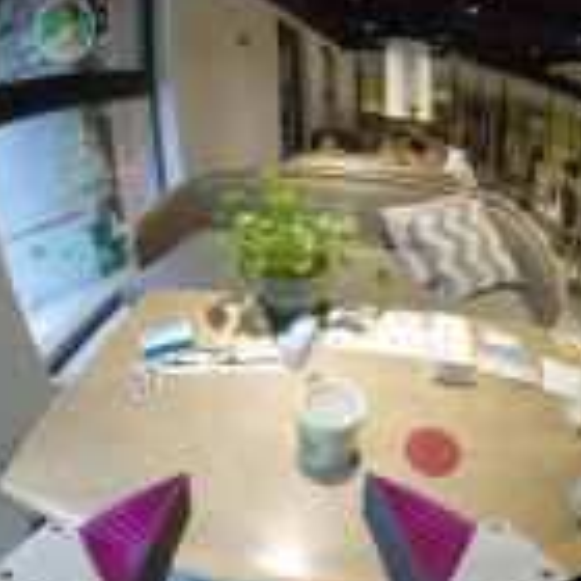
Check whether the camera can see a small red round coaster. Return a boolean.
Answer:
true
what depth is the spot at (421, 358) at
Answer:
660 mm
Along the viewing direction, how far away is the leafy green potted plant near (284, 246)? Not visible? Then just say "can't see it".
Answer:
674 mm
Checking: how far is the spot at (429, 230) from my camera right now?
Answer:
1383 mm
